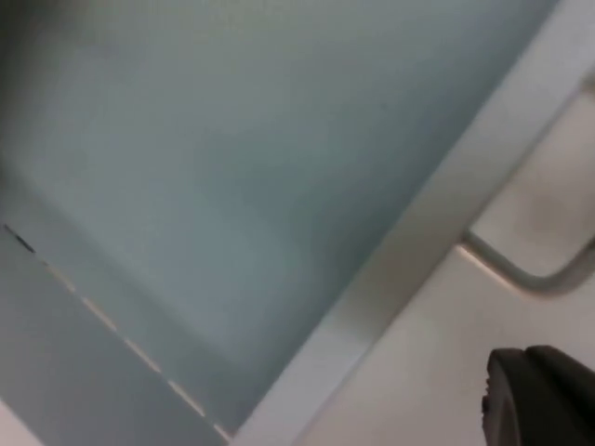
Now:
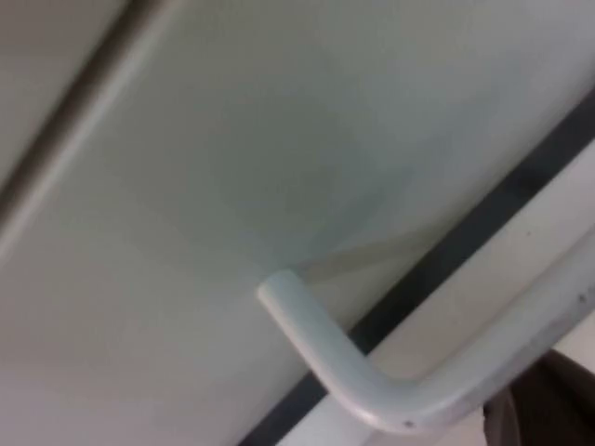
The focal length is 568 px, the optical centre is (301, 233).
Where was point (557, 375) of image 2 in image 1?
on the gripper
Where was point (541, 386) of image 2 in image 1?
on the gripper
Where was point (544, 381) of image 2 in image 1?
on the gripper
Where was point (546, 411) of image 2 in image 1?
on the gripper
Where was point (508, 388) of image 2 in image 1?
on the gripper
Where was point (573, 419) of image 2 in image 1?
on the gripper
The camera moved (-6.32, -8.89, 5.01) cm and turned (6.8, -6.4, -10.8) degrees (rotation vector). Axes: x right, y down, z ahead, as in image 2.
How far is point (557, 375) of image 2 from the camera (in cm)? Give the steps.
Match in image 1: it moves with the camera, so can't triangulate
Estimated depth ~ 10.3 cm
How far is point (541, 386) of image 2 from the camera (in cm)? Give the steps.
Match in image 1: it moves with the camera, so can't triangulate
Estimated depth ~ 9.9 cm
